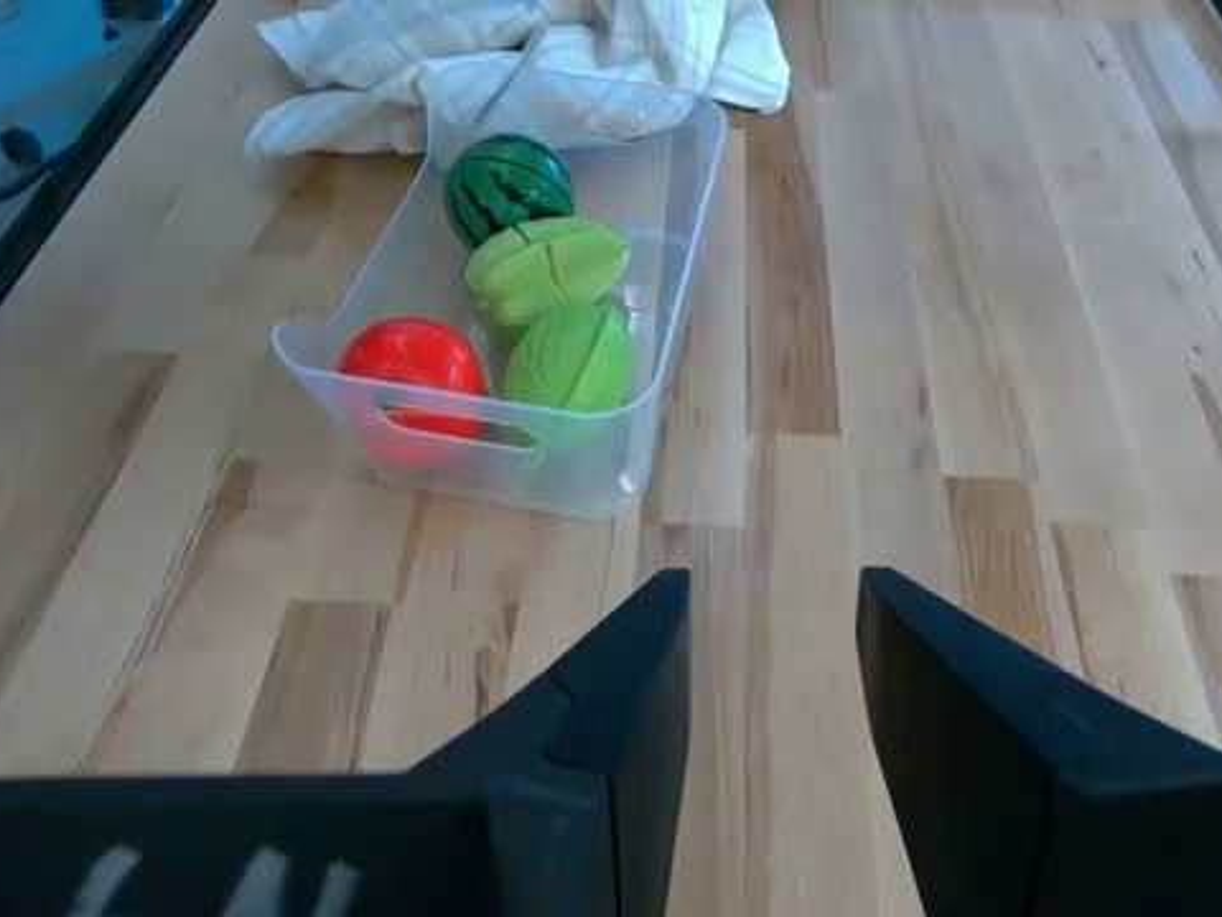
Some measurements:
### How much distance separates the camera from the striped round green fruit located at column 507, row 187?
380 mm

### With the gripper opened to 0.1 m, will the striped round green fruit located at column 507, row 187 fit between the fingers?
yes

